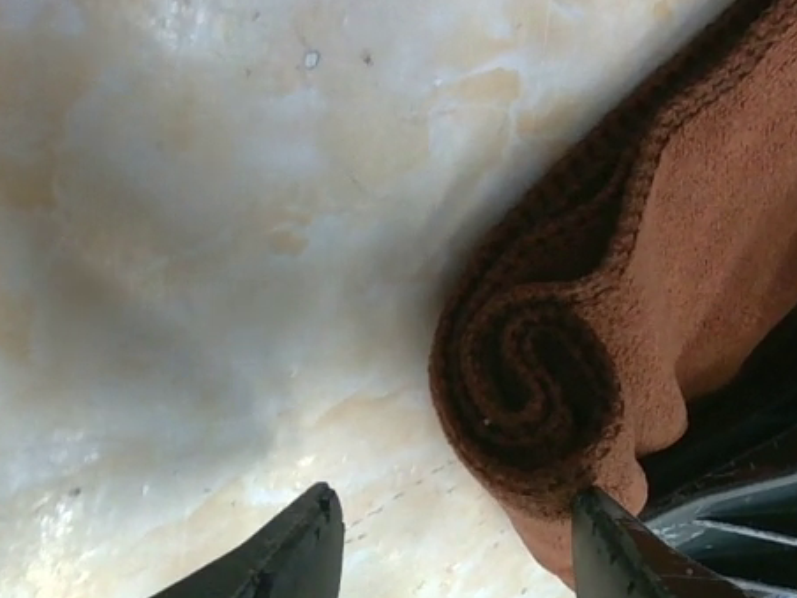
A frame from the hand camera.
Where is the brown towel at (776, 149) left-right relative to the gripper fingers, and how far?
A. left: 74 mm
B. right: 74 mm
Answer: B
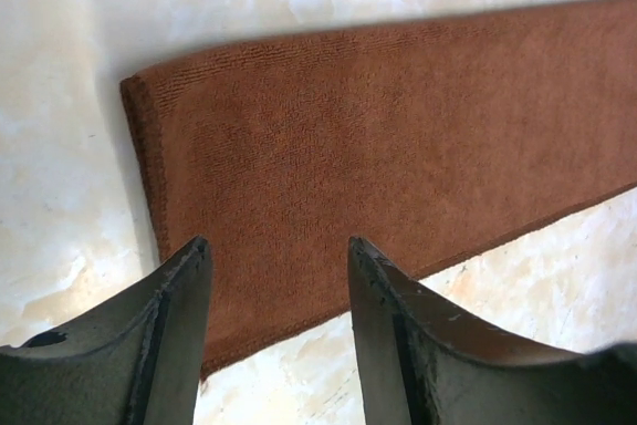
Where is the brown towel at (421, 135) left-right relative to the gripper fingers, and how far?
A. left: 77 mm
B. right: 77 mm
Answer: B
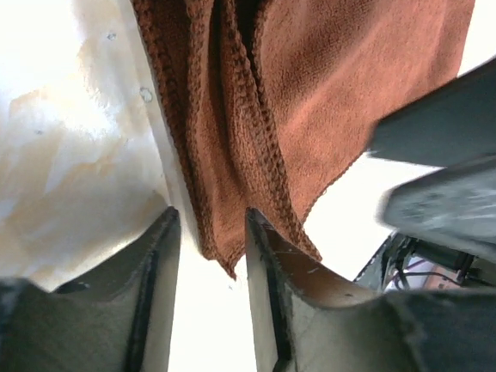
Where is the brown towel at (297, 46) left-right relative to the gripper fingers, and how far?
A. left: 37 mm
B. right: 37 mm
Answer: B
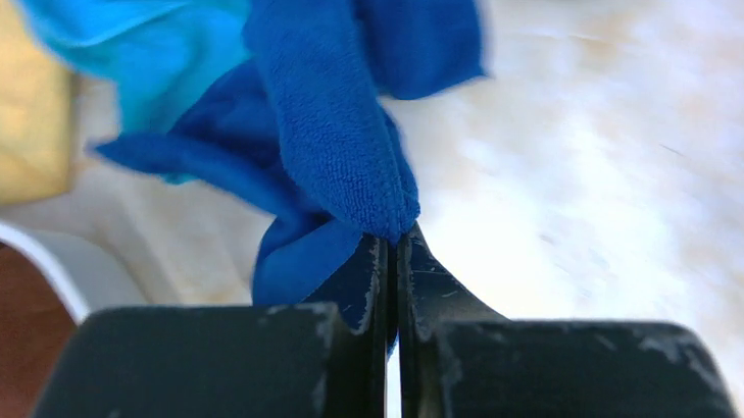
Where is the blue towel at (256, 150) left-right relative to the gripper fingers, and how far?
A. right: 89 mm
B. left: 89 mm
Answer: B
